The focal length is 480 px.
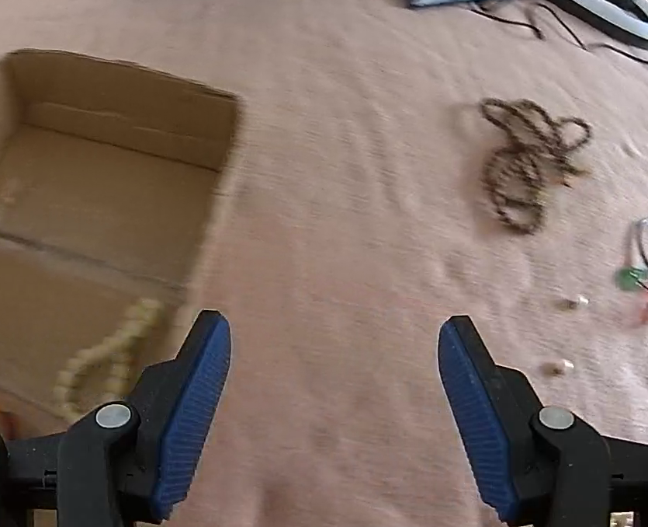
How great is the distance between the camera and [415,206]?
29.0cm

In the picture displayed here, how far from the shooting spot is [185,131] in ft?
0.82

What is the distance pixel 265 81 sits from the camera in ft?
1.07

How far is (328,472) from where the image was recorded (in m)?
0.21

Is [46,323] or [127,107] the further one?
[127,107]

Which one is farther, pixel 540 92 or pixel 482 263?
pixel 540 92

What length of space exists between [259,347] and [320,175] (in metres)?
0.12

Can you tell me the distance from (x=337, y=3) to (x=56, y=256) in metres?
0.33

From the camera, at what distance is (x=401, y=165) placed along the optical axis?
1.002 ft

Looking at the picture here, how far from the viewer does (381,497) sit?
206 millimetres

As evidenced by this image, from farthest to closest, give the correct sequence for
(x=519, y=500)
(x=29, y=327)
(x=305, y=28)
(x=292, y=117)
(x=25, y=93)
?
(x=305, y=28) > (x=292, y=117) > (x=25, y=93) > (x=29, y=327) > (x=519, y=500)

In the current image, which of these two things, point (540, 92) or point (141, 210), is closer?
point (141, 210)

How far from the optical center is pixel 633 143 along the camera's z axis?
0.37m

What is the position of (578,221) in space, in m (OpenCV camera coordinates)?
(0.181, -0.025, 0.306)

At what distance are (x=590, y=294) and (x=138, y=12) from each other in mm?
415

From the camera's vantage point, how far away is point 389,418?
0.23 metres

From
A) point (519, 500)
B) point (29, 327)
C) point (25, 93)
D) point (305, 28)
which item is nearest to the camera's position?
point (519, 500)

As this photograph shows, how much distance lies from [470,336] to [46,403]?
194mm

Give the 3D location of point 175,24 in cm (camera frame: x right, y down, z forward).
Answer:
(-12.4, -19.3, 34.6)

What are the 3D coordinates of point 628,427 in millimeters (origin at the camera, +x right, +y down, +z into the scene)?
(181, 105, 235)

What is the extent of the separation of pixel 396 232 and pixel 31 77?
0.24m

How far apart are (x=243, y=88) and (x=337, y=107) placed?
0.07m

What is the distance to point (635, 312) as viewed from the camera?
0.28 metres
